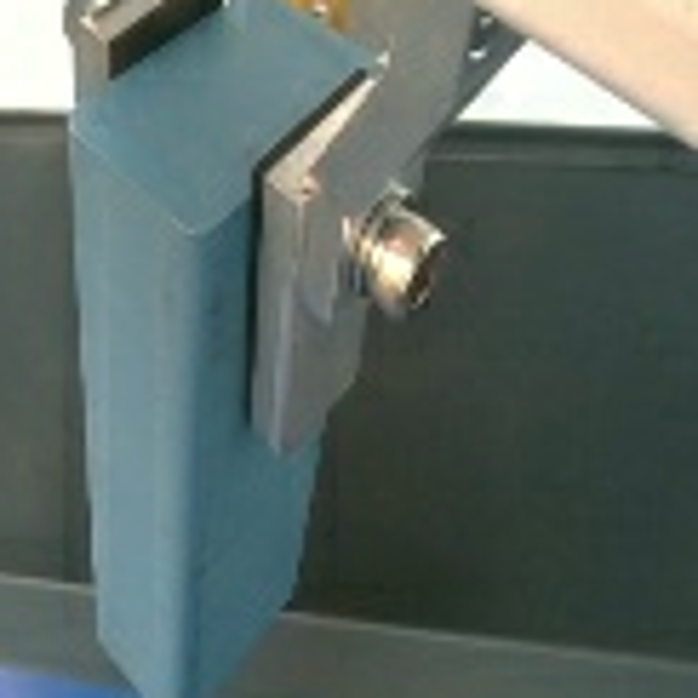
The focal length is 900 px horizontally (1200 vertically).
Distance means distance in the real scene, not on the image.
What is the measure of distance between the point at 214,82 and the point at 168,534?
0.181 feet

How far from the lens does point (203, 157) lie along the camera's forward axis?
11.9 centimetres

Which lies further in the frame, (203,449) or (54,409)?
(54,409)

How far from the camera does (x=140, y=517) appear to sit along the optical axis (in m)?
0.15

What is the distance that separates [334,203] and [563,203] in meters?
0.20

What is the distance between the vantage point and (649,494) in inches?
13.27

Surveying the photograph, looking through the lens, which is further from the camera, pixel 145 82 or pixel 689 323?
pixel 689 323

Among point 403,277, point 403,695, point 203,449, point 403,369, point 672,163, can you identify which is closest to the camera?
point 403,277

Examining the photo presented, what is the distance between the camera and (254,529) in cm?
16.2

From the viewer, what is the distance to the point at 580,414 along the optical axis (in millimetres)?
328

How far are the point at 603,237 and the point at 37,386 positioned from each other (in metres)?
0.20

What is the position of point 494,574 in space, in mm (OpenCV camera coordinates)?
(55, 66, 354)

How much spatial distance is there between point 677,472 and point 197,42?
0.824ft

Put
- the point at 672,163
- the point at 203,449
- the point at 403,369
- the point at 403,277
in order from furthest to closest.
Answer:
the point at 403,369
the point at 672,163
the point at 203,449
the point at 403,277

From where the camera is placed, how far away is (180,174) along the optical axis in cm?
11.7

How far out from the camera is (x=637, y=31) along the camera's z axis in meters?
0.08

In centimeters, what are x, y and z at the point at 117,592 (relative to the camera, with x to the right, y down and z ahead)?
(-4.5, 3.5, 16.8)

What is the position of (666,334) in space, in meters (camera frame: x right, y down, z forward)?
(0.101, -0.002, 0.314)

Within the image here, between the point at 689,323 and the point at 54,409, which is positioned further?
the point at 54,409

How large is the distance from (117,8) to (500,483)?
24.3cm

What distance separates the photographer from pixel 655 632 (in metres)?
0.36

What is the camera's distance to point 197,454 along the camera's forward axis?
0.14 meters
